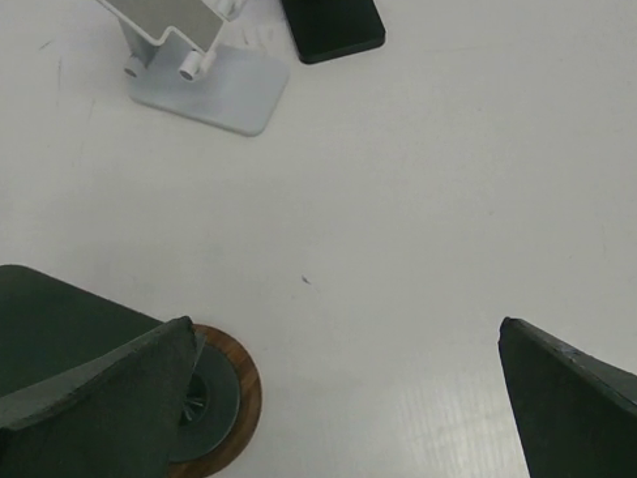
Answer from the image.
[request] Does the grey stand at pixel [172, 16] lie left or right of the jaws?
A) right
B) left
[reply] B
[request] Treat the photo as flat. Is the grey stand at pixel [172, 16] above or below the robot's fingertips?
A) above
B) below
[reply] A
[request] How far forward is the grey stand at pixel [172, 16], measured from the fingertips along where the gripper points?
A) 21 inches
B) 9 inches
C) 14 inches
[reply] B
